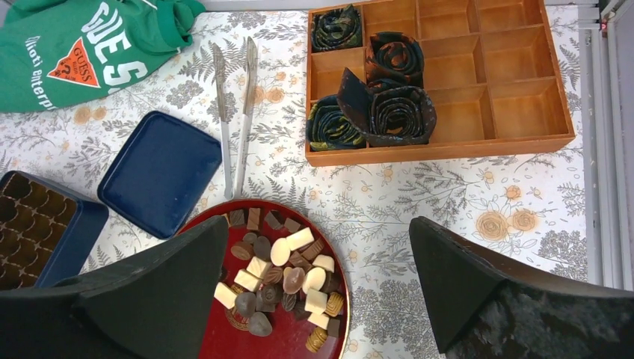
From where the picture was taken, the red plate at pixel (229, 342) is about 45.5 centimeters away.
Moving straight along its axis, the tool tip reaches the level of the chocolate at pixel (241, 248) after 14.4 centimeters.
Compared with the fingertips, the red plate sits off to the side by 12.7 centimeters to the left.
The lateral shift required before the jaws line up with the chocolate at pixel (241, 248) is 11.3 centimeters to the left.
